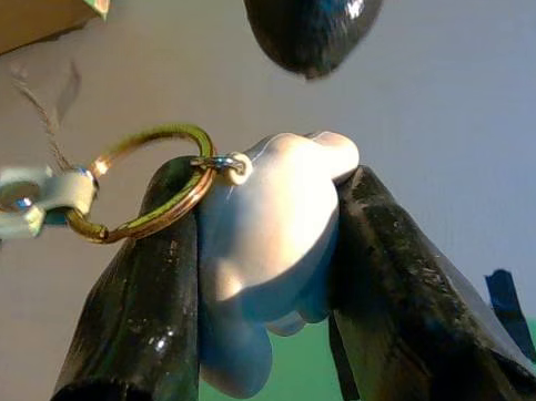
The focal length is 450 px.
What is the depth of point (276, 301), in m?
0.073
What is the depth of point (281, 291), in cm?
7.2
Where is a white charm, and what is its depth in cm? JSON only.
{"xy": [270, 226], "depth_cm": 7.1}
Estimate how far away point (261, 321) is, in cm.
7.4
